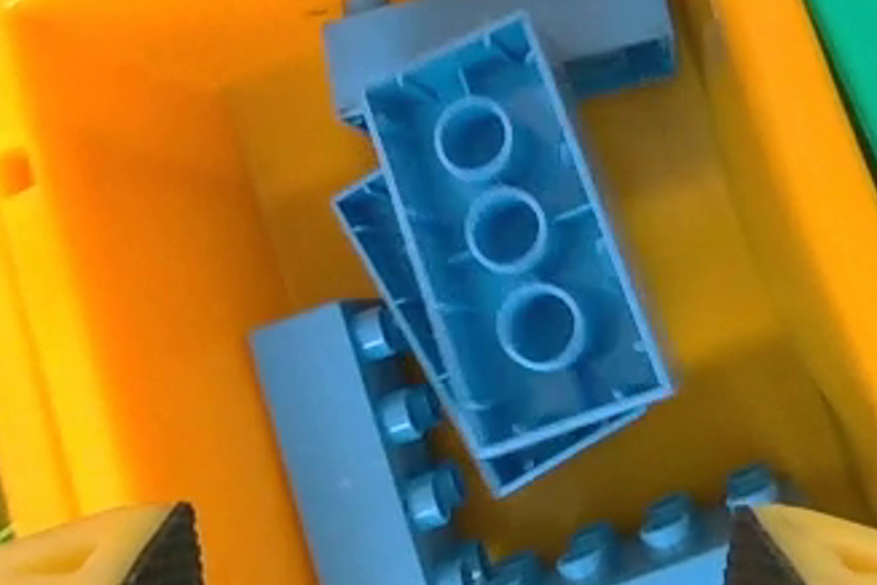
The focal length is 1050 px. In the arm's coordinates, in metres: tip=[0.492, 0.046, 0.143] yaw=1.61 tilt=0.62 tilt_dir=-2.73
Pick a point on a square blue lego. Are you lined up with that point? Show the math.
Square blue lego: pixel (535, 304)
Spot straight below the gripper: (589, 428)
Error right in the image ≈ -0.008 m
Error up in the image ≈ 0.020 m
Image right, in the arm's axes = (cos(yaw), sin(yaw)) = (cos(1.61), sin(1.61)) = (-0.039, 0.999)
Image up, in the arm's axes = (-sin(yaw), cos(yaw)) = (-0.999, -0.039)
Move = error right × image right + error up × image up = -0.008 × (-0.039, 0.999) + 0.020 × (-0.999, -0.039) = (-0.020, -0.009) m
New position = tip + move = (0.492, 0.046) + (-0.020, -0.009) = (0.472, 0.037) m
Distance to move = √((-0.020)² + (-0.009)²) = 0.022 m
Lined up (within 0.02 m)? 0.022 ≥ 0.02, so no
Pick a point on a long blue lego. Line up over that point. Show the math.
Long blue lego: pixel (374, 492)
Spot straight below the gripper: (589, 428)
Error right in the image ≈ -0.039 m
Error up in the image ≈ -0.012 m
Image right, in the arm's axes = (cos(yaw), sin(yaw)) = (cos(1.61), sin(1.61)) = (-0.039, 0.999)
Image up, in the arm's axes = (-sin(yaw), cos(yaw)) = (-0.999, -0.039)
Move = error right × image right + error up × image up = -0.039 × (-0.039, 0.999) + (-0.012) × (-0.999, -0.039) = (0.014, -0.038) m
New position = tip + move = (0.492, 0.046) + (0.014, -0.038) = (0.506, 0.008) m
Distance to move = √(0.014² + (-0.038)²) = 0.040 m
Lined up before the move (within 0.02 m)? 0.040 ≥ 0.02, so no
